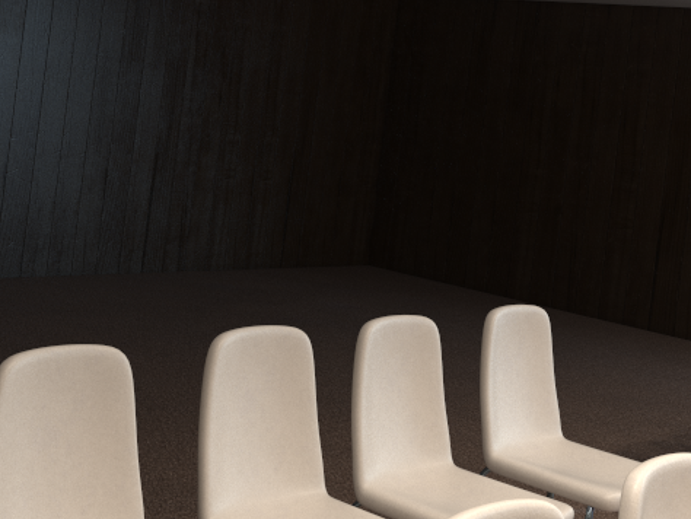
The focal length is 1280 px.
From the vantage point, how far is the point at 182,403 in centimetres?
606

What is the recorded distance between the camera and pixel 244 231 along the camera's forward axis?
10387 mm

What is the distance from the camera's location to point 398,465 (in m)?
3.70

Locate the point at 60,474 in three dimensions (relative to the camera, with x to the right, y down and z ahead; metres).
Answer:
(-0.61, 0.45, 2.83)

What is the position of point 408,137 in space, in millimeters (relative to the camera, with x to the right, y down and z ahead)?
(562, -1080, 11302)

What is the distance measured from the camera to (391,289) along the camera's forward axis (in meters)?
10.4

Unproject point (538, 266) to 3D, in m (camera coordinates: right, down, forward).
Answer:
(1.56, 0.04, 10.47)

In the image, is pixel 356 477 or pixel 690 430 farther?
pixel 690 430

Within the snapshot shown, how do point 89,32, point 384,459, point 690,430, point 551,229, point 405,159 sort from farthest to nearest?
1. point 405,159
2. point 551,229
3. point 89,32
4. point 690,430
5. point 384,459

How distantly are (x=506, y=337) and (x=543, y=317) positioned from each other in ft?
0.59

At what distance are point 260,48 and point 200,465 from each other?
24.2 ft

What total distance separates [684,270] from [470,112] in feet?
7.58

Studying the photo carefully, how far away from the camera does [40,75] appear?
863 centimetres

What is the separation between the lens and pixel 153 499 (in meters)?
4.69

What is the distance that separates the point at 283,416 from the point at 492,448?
2.90ft

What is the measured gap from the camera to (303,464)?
340 centimetres

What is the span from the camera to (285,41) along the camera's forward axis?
10.3 m

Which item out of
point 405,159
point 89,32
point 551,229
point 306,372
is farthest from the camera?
point 405,159

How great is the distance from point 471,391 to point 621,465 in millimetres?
2961

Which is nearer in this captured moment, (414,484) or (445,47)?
(414,484)

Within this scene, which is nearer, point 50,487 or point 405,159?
point 50,487

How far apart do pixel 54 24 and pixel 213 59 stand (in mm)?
1515

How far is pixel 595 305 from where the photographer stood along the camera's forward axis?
1015 cm
